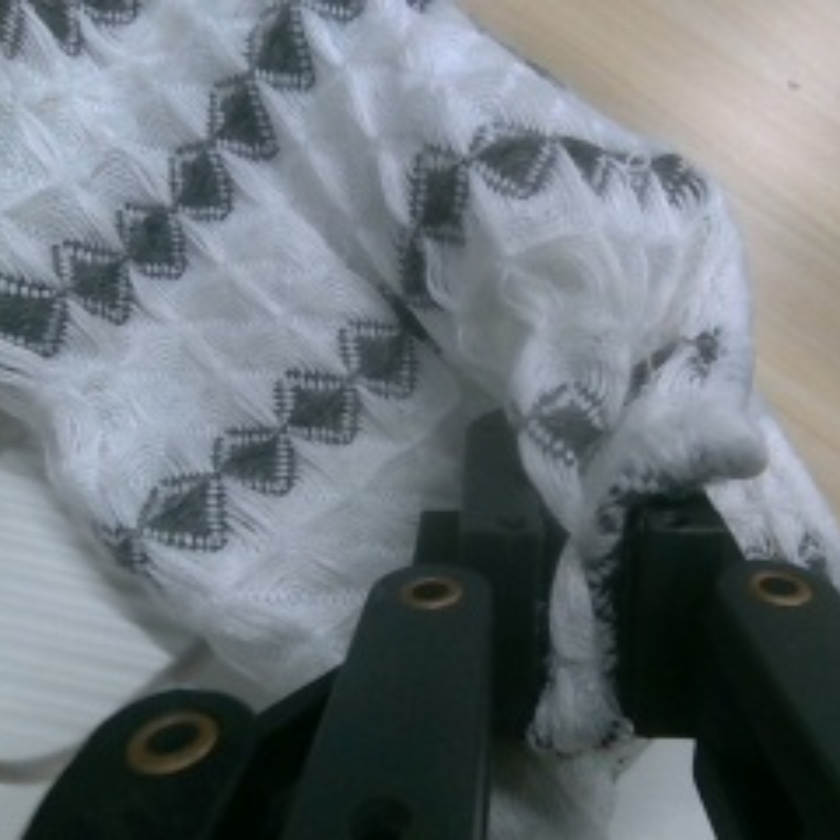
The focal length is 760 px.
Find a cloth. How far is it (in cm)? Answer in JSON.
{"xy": [267, 236], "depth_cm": 9.8}
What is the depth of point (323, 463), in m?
0.098
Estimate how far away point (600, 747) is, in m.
0.082
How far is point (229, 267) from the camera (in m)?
0.099
